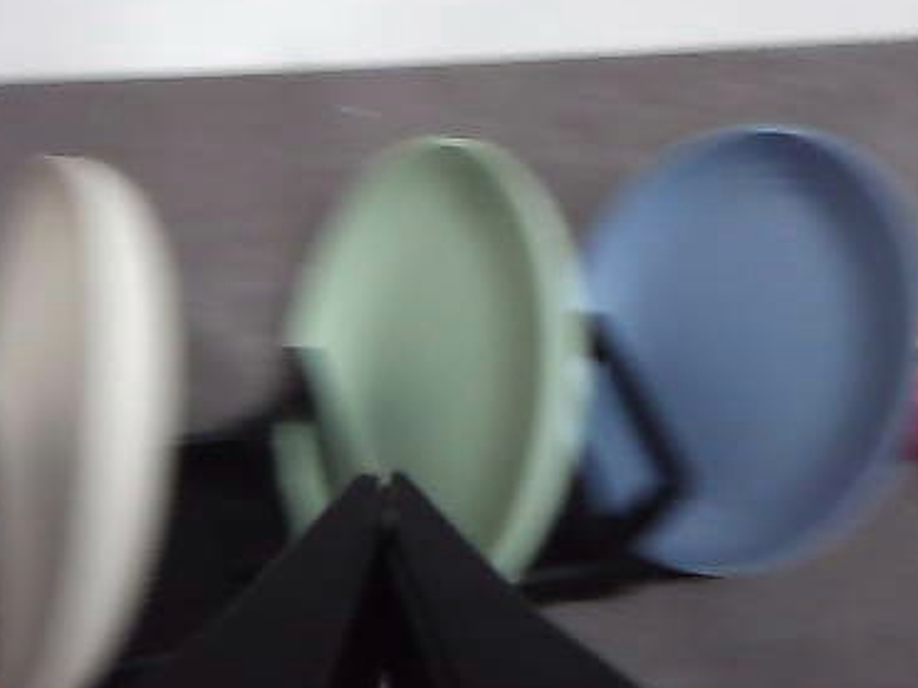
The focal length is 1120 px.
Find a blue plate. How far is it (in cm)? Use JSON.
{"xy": [760, 270], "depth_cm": 53.0}
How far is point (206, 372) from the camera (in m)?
0.580
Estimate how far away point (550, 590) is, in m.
0.505
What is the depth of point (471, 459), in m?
0.440
